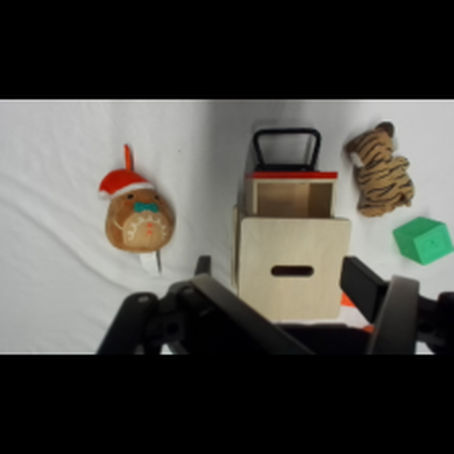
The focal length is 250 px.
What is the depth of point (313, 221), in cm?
34.2
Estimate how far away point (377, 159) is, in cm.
38.0
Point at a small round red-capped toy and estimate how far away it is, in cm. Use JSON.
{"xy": [138, 219], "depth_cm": 35.5}
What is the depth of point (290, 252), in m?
0.35
